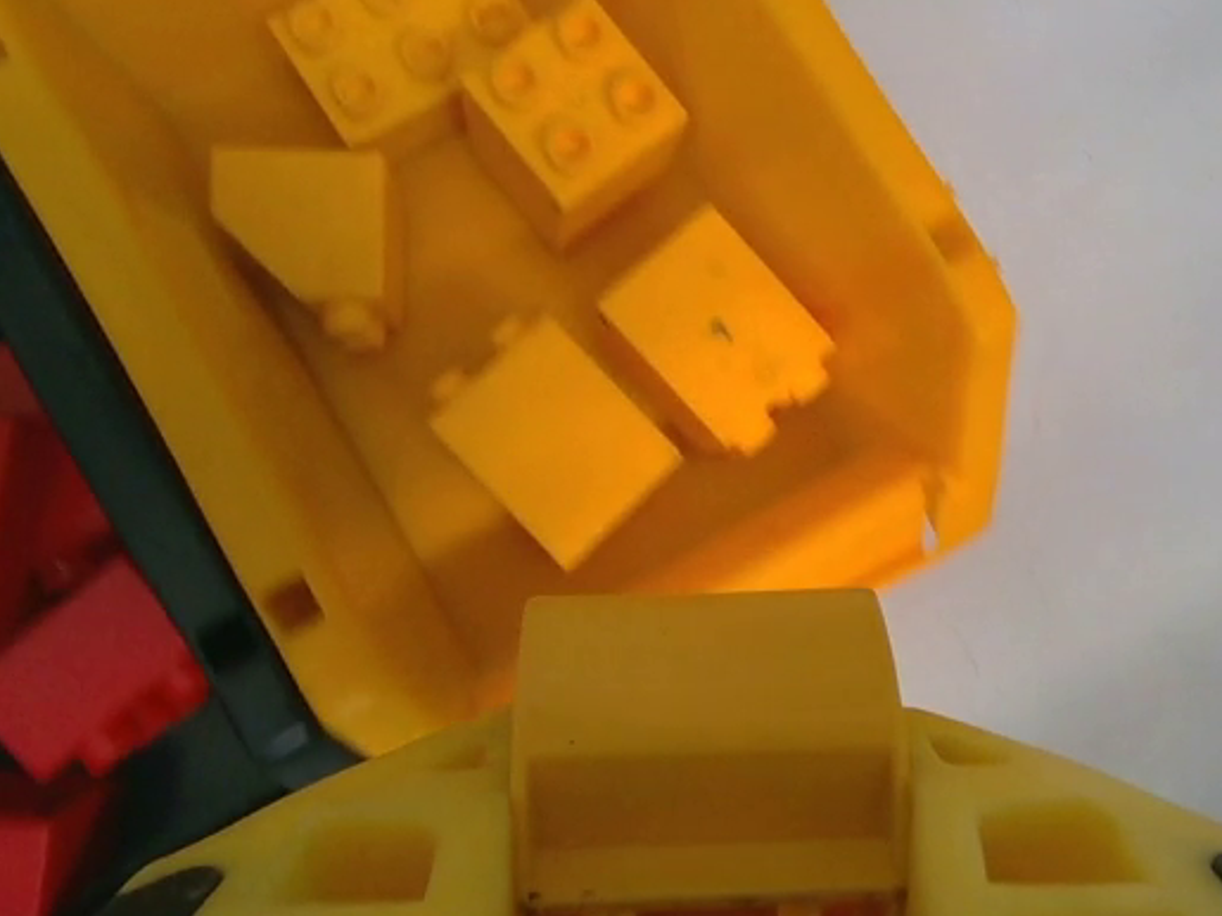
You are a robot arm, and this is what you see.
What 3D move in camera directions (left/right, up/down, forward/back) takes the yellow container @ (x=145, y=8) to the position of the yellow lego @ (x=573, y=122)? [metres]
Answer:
right by 0.08 meters / down by 0.02 meters / forward by 0.00 meters
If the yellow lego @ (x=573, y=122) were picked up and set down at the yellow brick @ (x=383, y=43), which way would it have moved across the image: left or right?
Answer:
left
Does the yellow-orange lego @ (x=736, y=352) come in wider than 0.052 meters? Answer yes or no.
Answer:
no
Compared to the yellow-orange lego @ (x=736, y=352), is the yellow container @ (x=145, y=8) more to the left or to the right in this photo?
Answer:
left
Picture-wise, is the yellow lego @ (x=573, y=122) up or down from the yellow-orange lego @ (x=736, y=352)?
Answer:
up
